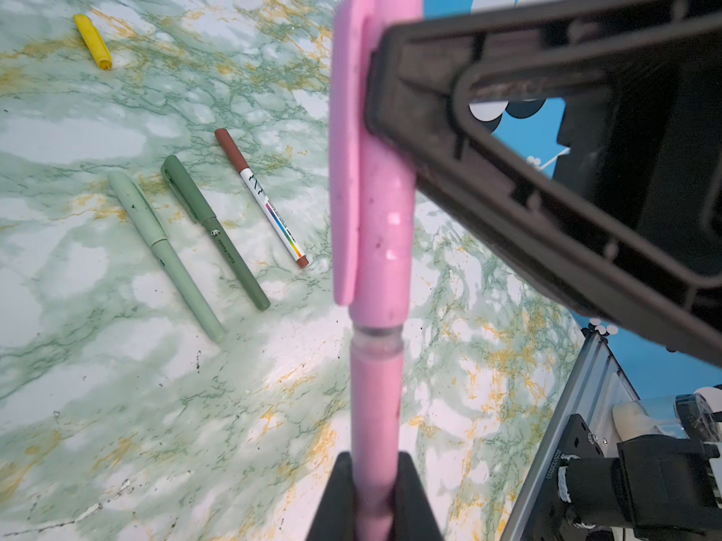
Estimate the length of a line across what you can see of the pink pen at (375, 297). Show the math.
Real span ≈ 1.4 cm
Opposite edges: (335, 296), (409, 299)
Span in pixels = sqrt((409 - 335)^2 + (299 - 296)^2) = 74 px
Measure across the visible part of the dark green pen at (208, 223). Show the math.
Real span ≈ 13.7 cm
Opposite edges: (165, 159), (266, 309)
Span in pixels = sqrt((266 - 165)^2 + (309 - 159)^2) = 181 px
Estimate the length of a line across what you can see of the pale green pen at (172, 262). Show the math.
Real span ≈ 13.5 cm
Opposite edges: (115, 171), (221, 338)
Span in pixels = sqrt((221 - 115)^2 + (338 - 171)^2) = 198 px
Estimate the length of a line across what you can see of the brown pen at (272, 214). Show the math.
Real span ≈ 14.2 cm
Opposite edges: (218, 129), (306, 266)
Span in pixels = sqrt((306 - 218)^2 + (266 - 129)^2) = 163 px
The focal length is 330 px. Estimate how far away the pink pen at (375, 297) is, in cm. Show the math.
Distance from the camera = focal length * real span / span in pixels = 330 * 1.4 / 74 = 6.2 cm
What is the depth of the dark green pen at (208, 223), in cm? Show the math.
Distance from the camera = focal length * real span / span in pixels = 330 * 13.7 / 181 = 25.0 cm
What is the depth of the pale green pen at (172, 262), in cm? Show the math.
Distance from the camera = focal length * real span / span in pixels = 330 * 13.5 / 198 = 22.5 cm
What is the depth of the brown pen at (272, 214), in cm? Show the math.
Distance from the camera = focal length * real span / span in pixels = 330 * 14.2 / 163 = 28.7 cm
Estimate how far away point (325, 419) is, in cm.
27.0
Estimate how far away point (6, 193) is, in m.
0.209
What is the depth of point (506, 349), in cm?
44.4
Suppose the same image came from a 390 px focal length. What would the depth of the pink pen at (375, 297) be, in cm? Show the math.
Distance from the camera = focal length * real span / span in pixels = 390 * 1.4 / 74 = 7.4 cm
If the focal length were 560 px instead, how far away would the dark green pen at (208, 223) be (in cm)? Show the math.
Distance from the camera = focal length * real span / span in pixels = 560 * 13.7 / 181 = 42.4 cm
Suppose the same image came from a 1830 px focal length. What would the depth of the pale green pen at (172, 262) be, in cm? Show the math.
Distance from the camera = focal length * real span / span in pixels = 1830 * 13.5 / 198 = 124.8 cm
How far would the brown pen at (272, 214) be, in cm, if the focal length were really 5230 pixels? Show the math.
Distance from the camera = focal length * real span / span in pixels = 5230 * 14.2 / 163 = 455.6 cm
